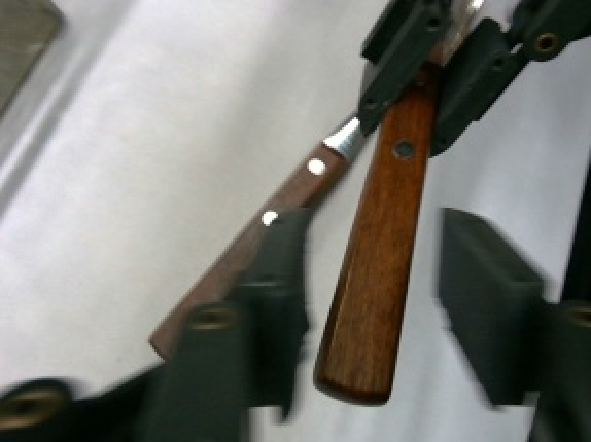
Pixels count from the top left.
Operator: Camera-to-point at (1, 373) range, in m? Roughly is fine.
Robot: 0.18 m.
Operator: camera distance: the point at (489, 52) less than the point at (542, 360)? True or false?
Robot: False.
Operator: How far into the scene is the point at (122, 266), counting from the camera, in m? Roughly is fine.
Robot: 0.18 m.
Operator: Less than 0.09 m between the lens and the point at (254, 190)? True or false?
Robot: False.
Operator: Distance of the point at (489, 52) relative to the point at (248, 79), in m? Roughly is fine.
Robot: 0.12 m.
